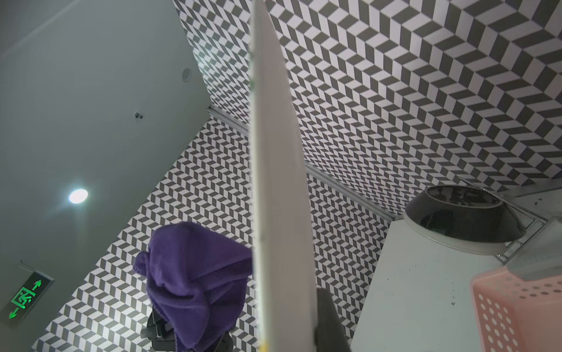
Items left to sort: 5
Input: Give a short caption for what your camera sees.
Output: Tilted view of a room with zigzag-patterned walls
Input: So how far away from us is the point at x=215, y=139 in this picture?
Output: 84.4 centimetres.
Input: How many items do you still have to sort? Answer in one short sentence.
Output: I still have 5 items to sort.
Input: Calculate the distance from the point at x=363, y=77 to the dark bowl seen at x=461, y=213.
Output: 30.2 centimetres.
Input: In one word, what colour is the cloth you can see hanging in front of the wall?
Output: Purple
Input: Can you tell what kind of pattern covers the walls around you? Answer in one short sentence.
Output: The walls have a zigzag pattern in dark and light tones.
